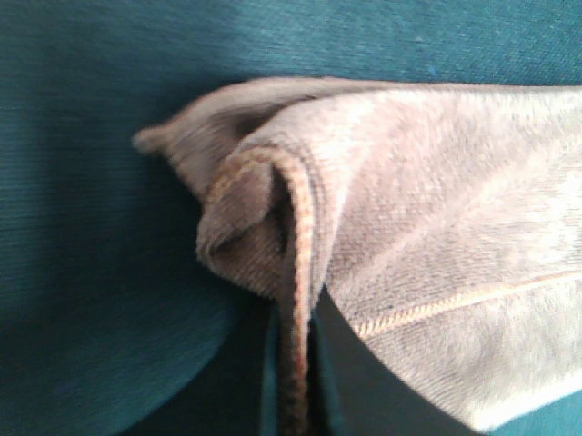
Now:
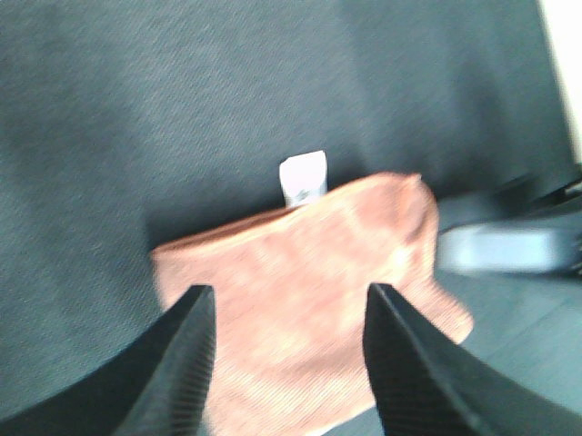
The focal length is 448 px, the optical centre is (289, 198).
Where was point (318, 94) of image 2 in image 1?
out of view
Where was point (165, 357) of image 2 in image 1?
on the gripper
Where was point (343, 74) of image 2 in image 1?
out of view
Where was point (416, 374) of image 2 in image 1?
on the gripper
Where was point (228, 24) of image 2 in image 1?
out of view
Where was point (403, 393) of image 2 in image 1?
on the gripper
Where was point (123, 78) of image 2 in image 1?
out of view
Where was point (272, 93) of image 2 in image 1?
out of view
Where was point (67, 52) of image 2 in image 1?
out of view
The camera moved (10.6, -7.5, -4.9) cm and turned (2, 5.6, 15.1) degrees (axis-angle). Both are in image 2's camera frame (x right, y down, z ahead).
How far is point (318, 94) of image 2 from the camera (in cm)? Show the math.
Same point in image 1: out of view, so can't triangulate
Depth by eye: about 26.8 cm
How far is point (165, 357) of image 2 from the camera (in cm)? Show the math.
Same point in image 1: it moves with the camera, so can't triangulate
Depth by eye: about 8.1 cm
